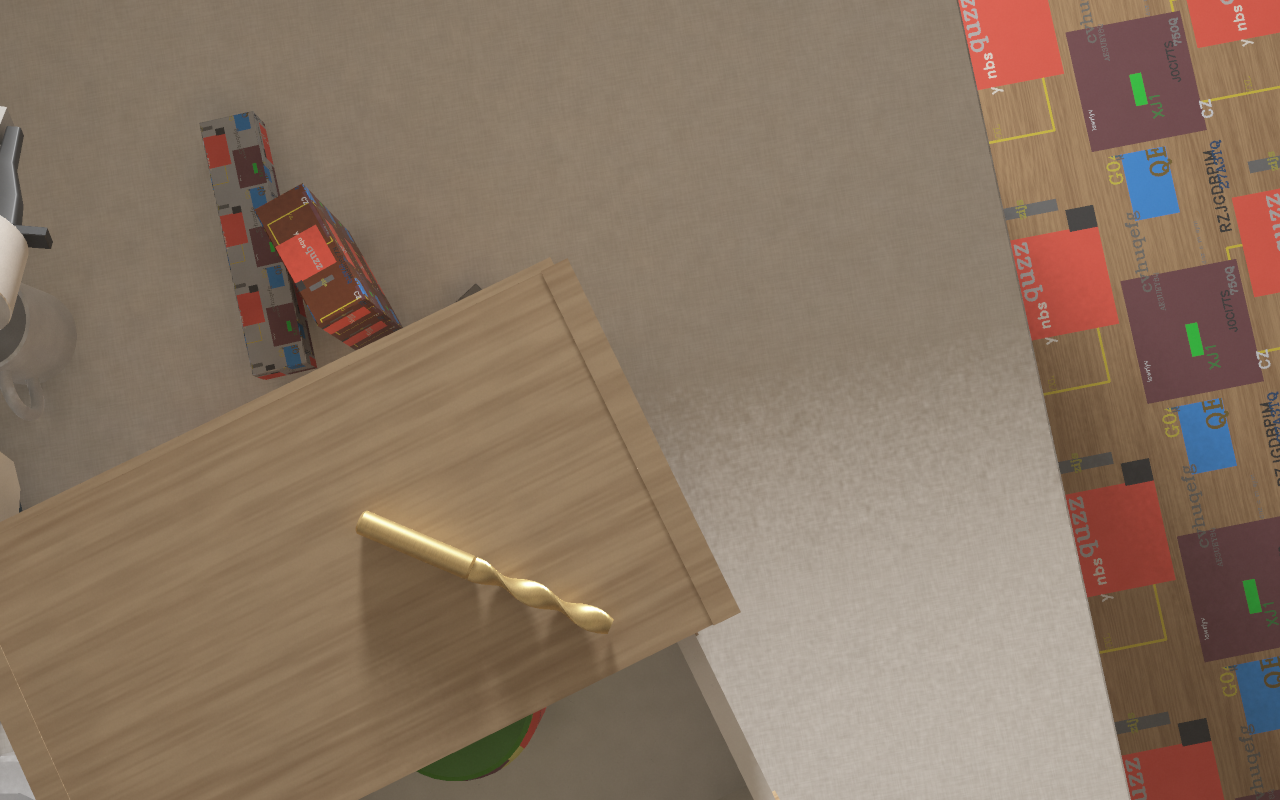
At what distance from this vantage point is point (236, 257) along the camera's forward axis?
1.265 metres

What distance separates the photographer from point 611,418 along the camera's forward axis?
62.9 centimetres

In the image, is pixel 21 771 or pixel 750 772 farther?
pixel 21 771

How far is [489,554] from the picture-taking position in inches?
24.58

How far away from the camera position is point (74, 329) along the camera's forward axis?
1297 mm

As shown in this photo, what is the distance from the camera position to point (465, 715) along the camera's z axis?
24.38 inches

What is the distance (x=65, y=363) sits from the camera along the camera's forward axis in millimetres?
1295

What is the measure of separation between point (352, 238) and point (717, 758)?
0.686 meters

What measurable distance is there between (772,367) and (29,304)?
576 mm

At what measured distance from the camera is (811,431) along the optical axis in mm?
1297

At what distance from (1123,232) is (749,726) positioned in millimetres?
1157

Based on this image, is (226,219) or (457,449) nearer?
(457,449)

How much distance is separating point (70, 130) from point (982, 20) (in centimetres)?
131.0

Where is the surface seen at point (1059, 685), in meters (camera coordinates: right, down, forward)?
(0.335, 0.228, 1.280)

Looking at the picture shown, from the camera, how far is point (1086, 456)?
213.7 centimetres

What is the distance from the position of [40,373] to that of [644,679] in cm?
72.3

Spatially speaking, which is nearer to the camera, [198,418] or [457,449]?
[457,449]

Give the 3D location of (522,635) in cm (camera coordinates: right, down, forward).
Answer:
(-4.6, 9.1, 62.2)

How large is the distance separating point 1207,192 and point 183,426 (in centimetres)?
146.3

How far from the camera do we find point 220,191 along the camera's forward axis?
126.9cm

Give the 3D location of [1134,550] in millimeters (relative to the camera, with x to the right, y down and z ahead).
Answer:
(656, 200, 2127)
